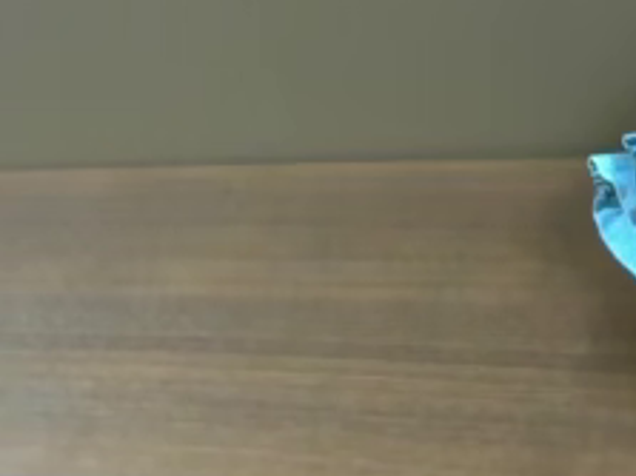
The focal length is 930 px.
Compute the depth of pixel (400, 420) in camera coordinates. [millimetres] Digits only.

407

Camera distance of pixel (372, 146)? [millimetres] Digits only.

653

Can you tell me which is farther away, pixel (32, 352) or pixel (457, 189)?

pixel (457, 189)

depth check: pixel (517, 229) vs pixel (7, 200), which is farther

pixel (7, 200)

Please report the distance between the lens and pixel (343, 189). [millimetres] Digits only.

620

